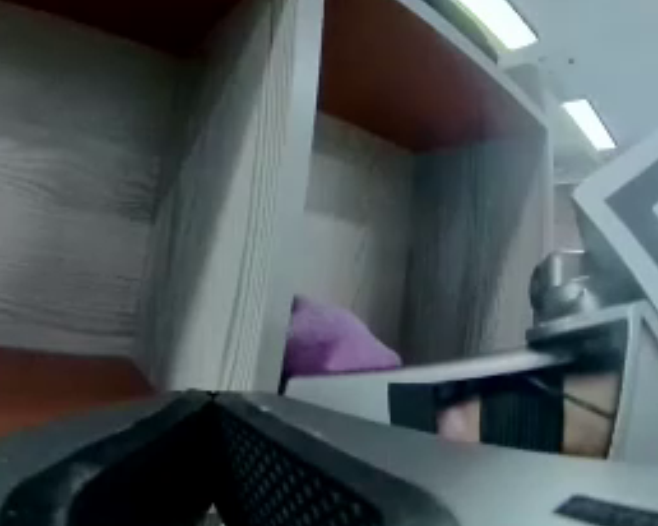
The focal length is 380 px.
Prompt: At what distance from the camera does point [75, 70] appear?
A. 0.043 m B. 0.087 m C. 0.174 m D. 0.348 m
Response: C.

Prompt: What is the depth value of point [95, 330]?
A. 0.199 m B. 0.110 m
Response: A.

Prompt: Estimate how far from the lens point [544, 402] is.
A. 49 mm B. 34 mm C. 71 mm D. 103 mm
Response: D.

